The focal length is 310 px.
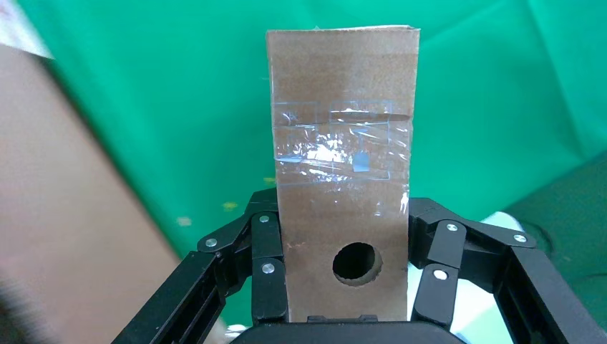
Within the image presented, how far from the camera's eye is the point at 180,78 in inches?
15.21

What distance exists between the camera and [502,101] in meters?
0.437

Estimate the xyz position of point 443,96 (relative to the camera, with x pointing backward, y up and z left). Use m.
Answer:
(-0.427, 0.109, -0.192)

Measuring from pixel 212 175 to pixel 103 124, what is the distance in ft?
0.491

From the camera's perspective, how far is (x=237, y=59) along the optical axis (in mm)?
388

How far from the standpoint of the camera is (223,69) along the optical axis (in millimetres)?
389

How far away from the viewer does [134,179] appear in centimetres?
41.2

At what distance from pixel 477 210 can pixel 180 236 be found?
0.446 metres

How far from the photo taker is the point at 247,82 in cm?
39.5

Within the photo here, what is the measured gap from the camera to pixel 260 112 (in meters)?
0.405

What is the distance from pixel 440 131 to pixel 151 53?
393 millimetres

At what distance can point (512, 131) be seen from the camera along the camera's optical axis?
44.9 cm

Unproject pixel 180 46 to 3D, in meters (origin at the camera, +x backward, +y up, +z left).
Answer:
(-0.378, 0.158, 0.152)

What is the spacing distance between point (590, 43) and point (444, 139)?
23.8cm

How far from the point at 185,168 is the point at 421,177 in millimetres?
331

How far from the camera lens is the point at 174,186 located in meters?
0.416

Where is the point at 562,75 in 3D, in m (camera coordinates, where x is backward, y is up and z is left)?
(-0.436, 0.142, -0.366)

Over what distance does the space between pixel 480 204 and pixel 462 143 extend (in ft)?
0.349
